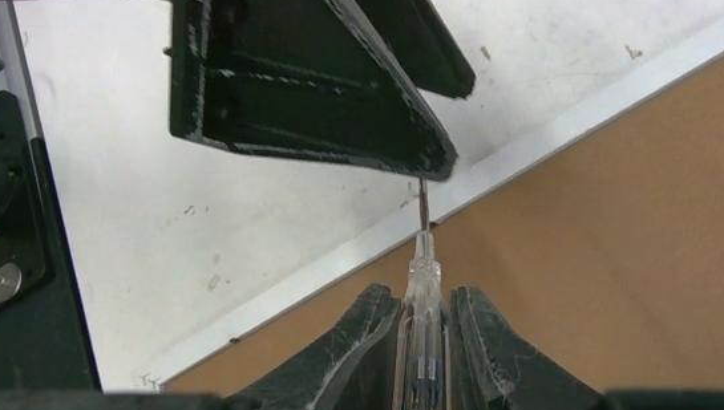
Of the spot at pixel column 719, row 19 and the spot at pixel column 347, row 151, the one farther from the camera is the spot at pixel column 719, row 19.
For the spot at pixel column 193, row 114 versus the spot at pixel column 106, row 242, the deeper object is the spot at pixel column 106, row 242.
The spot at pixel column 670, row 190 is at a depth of 28.0 centimeters.
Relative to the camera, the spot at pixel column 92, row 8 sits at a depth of 55.5 centimeters.
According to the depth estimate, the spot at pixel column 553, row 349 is 28.2 centimeters from the camera.
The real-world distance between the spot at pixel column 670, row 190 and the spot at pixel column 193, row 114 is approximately 23.2 centimeters.
